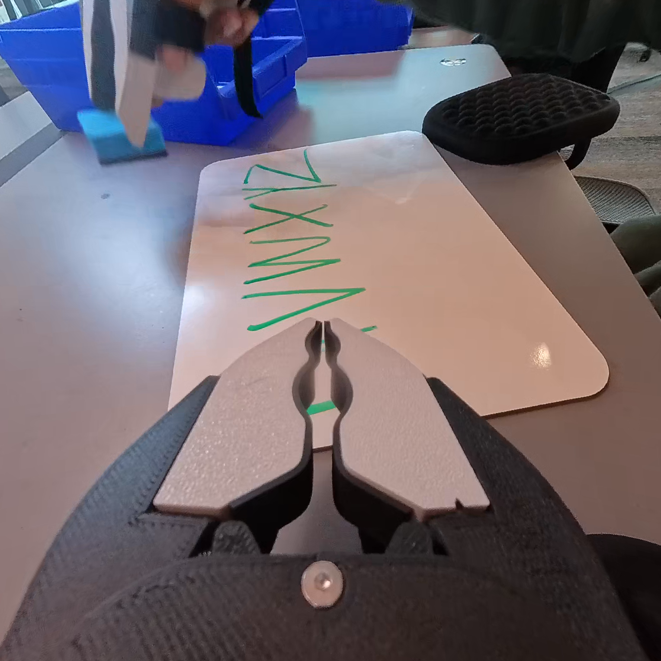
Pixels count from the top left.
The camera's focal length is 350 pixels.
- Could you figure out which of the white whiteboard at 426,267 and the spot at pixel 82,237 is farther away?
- The spot at pixel 82,237
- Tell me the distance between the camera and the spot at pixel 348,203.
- Approximately 29.8 centimeters
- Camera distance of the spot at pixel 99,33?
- Approximately 24.7 centimeters
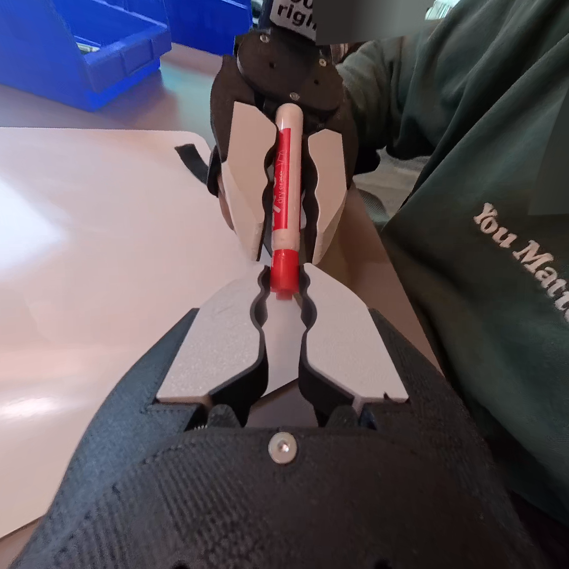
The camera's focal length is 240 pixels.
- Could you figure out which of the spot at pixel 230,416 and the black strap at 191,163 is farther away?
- The black strap at 191,163
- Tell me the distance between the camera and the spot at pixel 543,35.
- Approximately 18.8 centimeters
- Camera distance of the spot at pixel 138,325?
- Approximately 16.3 centimeters
